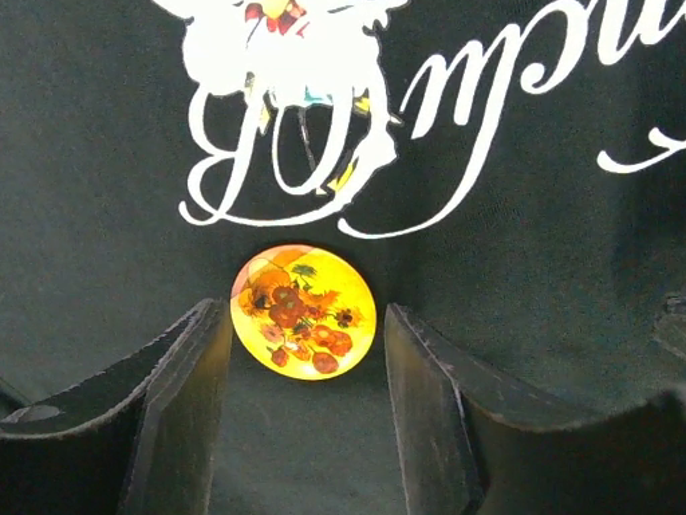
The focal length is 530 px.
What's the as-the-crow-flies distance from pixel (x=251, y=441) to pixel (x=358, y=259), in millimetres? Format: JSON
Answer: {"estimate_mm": 75}
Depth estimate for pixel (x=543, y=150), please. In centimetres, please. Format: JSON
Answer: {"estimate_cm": 12.5}
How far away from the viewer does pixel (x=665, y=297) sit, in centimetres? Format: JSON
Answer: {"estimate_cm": 13.4}
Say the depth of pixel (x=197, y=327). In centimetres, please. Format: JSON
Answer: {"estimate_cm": 12.4}
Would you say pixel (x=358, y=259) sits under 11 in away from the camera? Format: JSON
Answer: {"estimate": true}
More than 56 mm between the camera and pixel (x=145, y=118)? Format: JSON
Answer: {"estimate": true}
